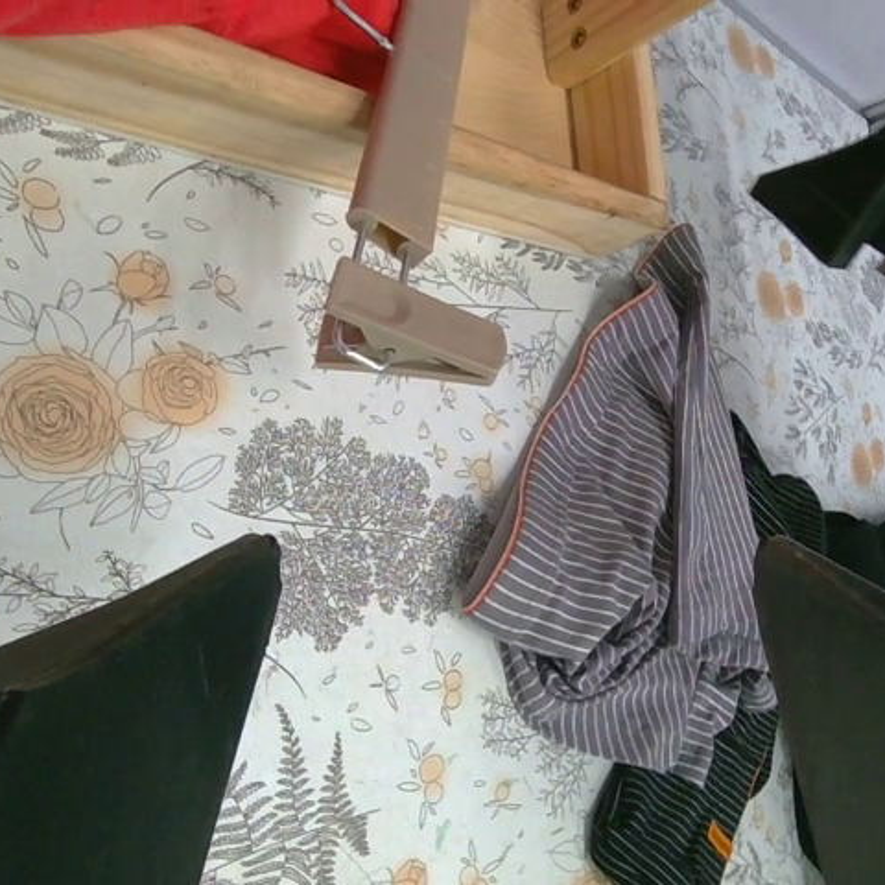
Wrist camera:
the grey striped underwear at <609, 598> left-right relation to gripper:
right
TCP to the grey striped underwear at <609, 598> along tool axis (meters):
0.104
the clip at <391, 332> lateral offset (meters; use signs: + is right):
-0.037
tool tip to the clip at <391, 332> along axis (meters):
0.091
